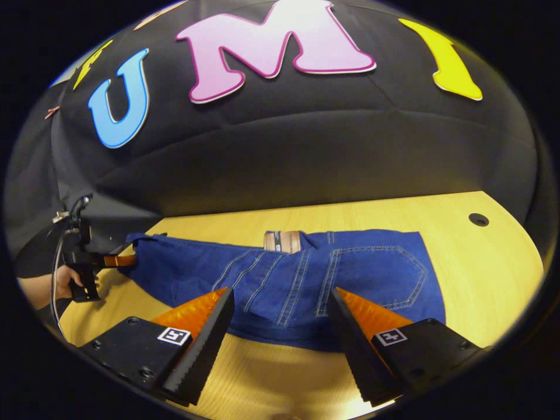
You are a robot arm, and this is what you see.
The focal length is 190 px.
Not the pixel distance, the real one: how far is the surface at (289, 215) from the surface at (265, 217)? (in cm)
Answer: It comes to 6.7 centimetres.
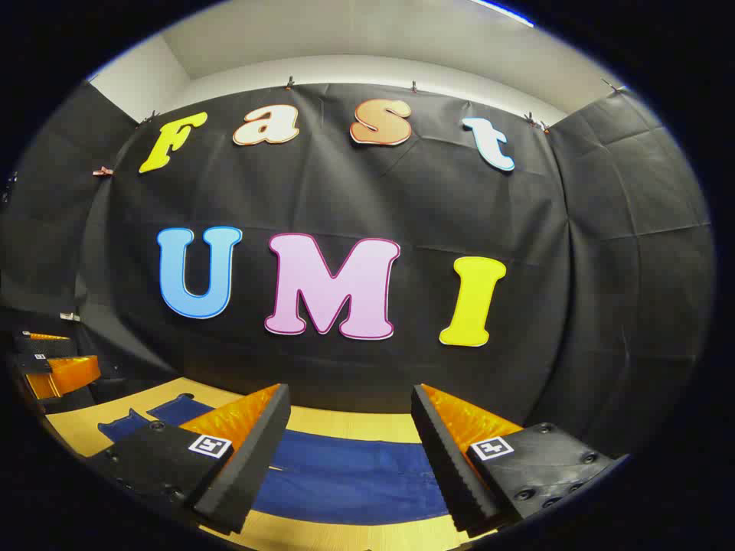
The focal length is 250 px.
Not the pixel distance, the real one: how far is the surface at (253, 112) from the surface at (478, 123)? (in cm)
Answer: It comes to 83.2 centimetres.
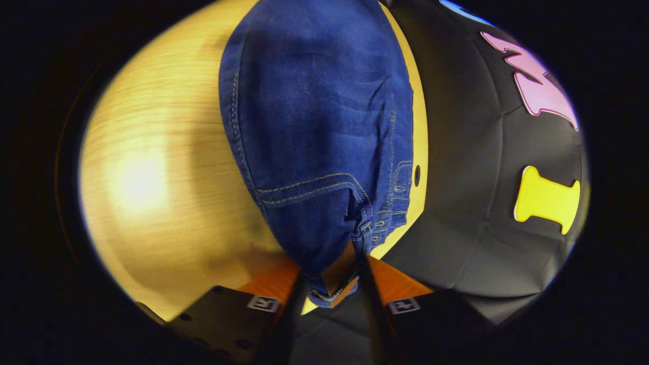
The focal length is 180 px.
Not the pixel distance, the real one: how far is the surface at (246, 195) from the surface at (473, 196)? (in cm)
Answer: It comes to 50.2 centimetres.
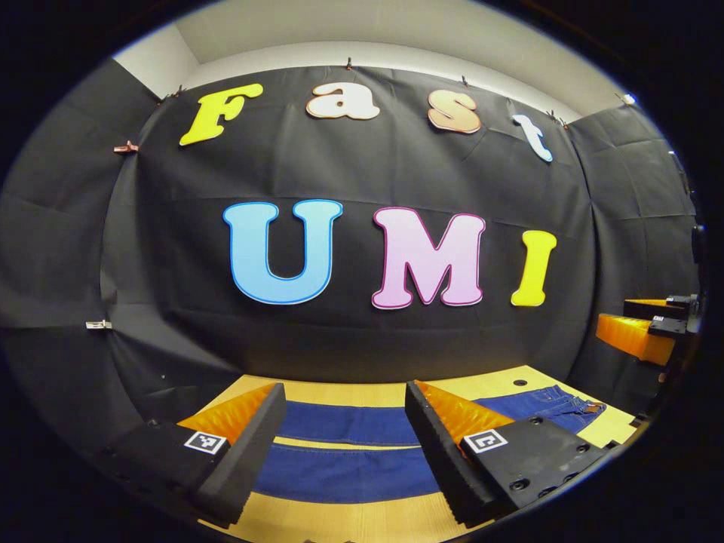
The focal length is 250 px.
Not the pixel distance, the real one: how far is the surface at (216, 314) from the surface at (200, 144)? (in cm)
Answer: It comes to 63.4 centimetres.
